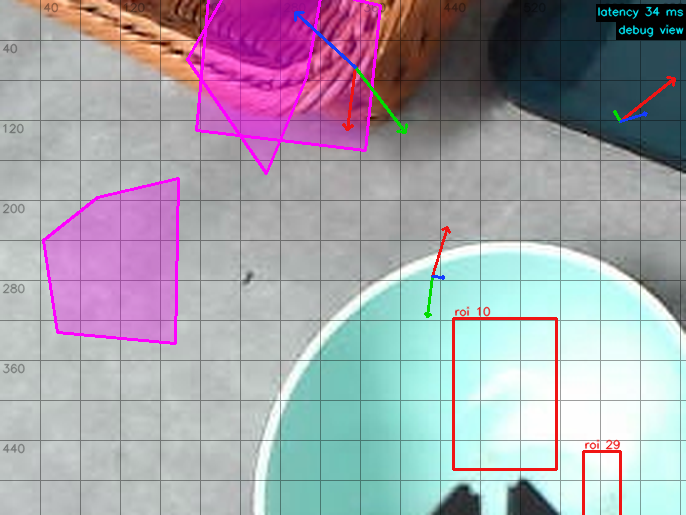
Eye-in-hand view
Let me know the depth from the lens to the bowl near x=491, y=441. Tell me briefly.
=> Maybe 32.8 centimeters.
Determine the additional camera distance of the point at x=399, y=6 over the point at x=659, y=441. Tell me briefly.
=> Looks like 4.6 centimeters.
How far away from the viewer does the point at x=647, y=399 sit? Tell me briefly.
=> Close to 30.0 centimeters.
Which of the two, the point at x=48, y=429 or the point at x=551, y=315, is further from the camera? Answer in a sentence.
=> The more distant is the point at x=48, y=429.
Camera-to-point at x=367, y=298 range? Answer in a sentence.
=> I'd say 31.0 centimeters.
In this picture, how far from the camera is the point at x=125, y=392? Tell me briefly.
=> Somewhere near 39.6 centimeters.
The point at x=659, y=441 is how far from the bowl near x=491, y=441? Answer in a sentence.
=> They're about 5.3 centimeters apart.
